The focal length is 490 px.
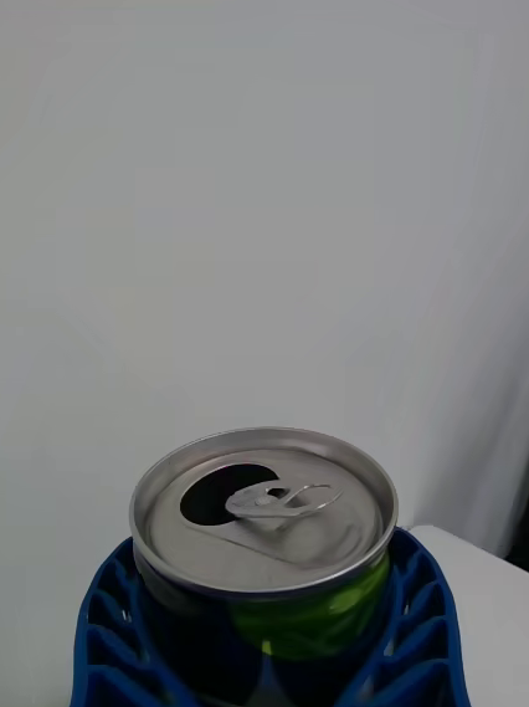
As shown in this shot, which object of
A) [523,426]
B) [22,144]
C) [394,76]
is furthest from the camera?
[523,426]

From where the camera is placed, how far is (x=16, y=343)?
0.271 m

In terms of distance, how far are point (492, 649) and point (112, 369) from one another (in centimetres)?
65.2

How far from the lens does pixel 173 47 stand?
297 mm

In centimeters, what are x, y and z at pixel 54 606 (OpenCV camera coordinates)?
(-14.4, 17.4, 32.9)

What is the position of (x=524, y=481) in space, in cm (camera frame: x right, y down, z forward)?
(70.2, 34.5, 128.5)

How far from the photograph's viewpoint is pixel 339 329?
501 millimetres

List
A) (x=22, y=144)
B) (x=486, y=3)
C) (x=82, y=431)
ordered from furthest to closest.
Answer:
(x=486, y=3), (x=82, y=431), (x=22, y=144)

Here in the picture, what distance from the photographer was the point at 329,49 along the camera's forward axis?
1.298ft

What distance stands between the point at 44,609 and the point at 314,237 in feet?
1.165

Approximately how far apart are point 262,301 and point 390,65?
26.1 centimetres

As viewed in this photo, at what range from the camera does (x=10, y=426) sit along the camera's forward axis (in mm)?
280

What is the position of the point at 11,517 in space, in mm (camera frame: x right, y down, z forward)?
(-153, 99, 293)

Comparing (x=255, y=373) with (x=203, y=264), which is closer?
(x=203, y=264)

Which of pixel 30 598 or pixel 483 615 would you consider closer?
pixel 30 598

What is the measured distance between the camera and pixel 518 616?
693mm

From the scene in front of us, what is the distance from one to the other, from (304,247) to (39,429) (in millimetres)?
259

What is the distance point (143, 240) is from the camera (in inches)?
12.23

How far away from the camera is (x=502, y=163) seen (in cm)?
69.3

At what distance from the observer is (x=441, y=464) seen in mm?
826

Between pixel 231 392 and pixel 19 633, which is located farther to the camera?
pixel 231 392

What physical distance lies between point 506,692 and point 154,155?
28.22 inches

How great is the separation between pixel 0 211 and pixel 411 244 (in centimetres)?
43.9
